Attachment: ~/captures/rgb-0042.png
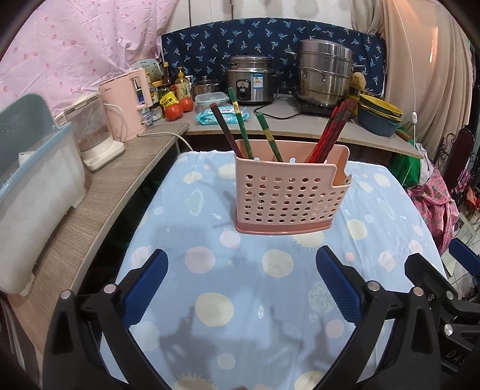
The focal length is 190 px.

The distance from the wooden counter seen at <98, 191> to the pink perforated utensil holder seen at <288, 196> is 16.4 inches.
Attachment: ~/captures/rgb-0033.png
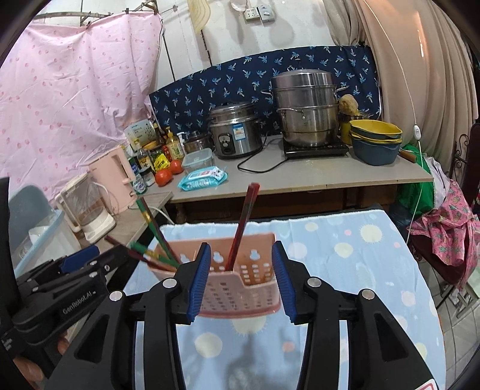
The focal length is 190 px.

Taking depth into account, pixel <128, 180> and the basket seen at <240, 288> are 24.6 inches apart.
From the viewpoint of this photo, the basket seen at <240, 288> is 9.1 inches away.
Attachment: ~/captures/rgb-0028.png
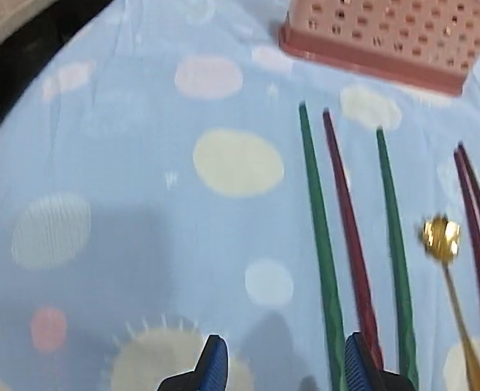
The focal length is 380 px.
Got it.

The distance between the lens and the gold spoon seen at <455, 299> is 7.0 inches.
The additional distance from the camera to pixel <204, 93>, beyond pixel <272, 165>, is 1.4 inches.
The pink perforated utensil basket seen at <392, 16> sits 10.8 inches from the camera.
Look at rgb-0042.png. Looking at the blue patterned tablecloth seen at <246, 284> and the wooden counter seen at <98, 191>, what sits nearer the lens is the blue patterned tablecloth.
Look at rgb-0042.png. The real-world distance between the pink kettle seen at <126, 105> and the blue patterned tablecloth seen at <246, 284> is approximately 25.3 inches.
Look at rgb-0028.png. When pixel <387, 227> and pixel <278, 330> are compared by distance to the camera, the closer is pixel <278, 330>.
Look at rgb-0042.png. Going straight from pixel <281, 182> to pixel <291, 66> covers 41.3 inches.
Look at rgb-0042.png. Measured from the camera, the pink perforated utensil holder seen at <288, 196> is 10.3 inches away.
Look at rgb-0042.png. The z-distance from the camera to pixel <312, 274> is 9.9 inches.
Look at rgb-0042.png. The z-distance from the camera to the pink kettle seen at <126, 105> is 19.4 inches.
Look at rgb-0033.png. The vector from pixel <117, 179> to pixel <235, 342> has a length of 26.8 inches.
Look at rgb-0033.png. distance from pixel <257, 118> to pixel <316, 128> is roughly 11.9 inches
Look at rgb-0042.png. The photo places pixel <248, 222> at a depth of 12.0 inches.
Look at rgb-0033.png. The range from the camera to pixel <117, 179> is 24.0 inches.
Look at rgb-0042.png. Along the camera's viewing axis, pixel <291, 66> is 35.5 inches out.
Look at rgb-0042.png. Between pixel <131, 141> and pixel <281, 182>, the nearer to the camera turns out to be pixel <281, 182>.
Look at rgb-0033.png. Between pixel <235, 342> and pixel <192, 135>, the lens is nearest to pixel <235, 342>.
